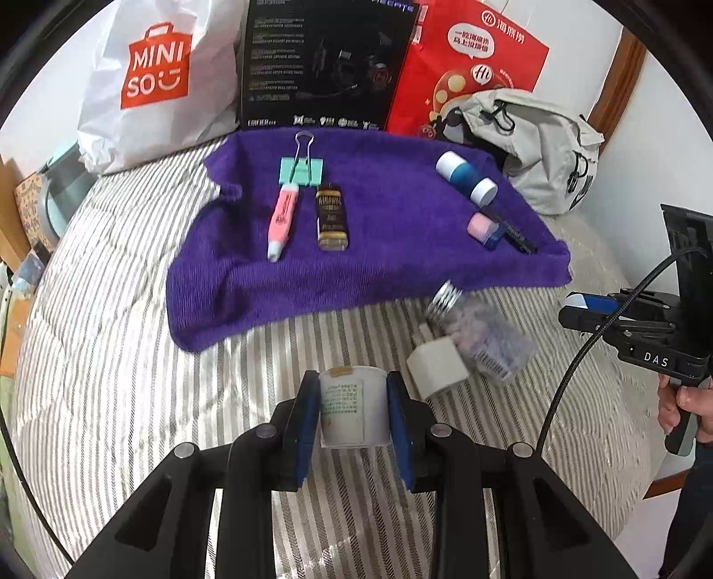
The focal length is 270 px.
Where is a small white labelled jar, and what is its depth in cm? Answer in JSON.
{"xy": [351, 408], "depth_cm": 9.6}
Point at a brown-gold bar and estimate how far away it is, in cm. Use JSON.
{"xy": [332, 216], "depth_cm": 21.2}
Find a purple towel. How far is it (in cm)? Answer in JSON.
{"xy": [356, 276], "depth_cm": 16.4}
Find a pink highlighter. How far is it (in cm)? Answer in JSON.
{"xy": [280, 218], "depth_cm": 19.9}
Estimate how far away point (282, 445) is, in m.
0.073
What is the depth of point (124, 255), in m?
0.177
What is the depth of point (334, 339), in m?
0.173
